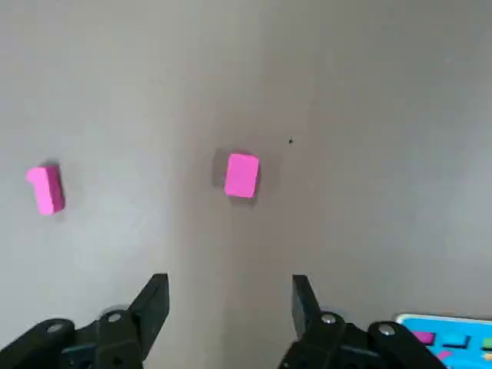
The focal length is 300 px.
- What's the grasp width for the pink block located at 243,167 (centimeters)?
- 2.3 cm
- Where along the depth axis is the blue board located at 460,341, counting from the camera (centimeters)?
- 27.4 cm
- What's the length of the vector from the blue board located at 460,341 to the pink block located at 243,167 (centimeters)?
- 25.9 cm
